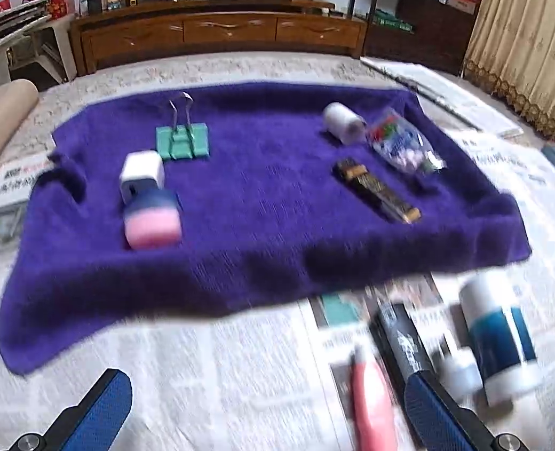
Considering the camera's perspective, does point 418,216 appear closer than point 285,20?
Yes

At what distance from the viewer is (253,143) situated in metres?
0.278

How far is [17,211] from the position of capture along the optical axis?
0.692ft

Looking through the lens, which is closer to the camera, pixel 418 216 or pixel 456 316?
pixel 456 316

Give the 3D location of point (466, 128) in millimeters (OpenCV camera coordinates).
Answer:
(267, -148, 401)

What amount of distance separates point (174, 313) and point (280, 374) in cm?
6.4

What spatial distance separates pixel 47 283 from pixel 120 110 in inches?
7.84

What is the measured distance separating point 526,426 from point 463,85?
2780 mm

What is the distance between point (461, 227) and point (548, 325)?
118 mm

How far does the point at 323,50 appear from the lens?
6.485 ft

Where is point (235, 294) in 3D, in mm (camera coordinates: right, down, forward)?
(-21, 34, 159)

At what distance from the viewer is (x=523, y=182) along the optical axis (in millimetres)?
318

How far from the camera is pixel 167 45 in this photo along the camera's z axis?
67.02 inches

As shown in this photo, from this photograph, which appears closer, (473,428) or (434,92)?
(473,428)

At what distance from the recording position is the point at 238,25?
1.740 metres

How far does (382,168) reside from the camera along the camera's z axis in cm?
27.4

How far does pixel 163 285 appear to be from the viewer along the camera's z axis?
148mm

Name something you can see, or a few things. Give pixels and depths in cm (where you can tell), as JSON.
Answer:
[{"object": "white tape roll", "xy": [343, 122], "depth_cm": 28.2}, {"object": "green binder clip", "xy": [183, 141], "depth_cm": 25.2}, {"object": "purple towel", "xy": [263, 228]}, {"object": "pink tube", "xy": [374, 436], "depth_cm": 11.7}, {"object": "white charger cube", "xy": [142, 174], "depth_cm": 19.7}, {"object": "black stick", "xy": [402, 341], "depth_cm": 15.3}]
